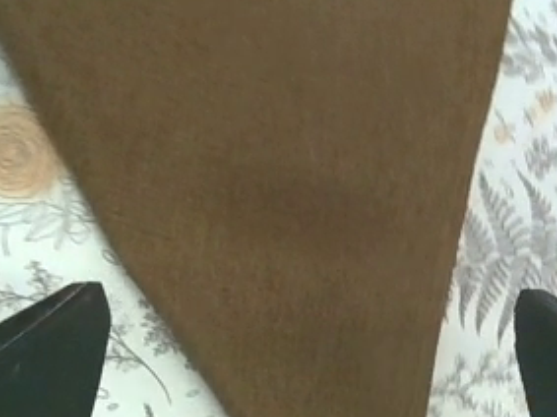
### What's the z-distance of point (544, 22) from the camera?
45.4 centimeters.

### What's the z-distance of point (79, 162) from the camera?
32.9 centimeters.

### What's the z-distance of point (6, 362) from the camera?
10.8 centimeters.

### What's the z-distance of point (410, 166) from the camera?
41.0 centimeters.

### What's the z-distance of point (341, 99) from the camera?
39.0 centimeters.

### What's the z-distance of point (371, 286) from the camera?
40.1 centimeters.

